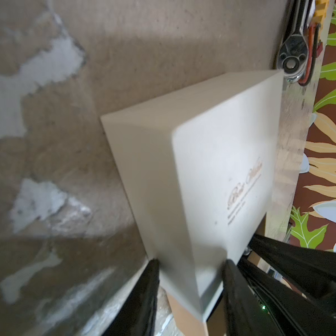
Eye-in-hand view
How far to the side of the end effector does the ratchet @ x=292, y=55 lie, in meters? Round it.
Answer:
0.09 m to the right
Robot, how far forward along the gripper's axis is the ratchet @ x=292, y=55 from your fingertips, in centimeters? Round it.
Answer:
14 cm
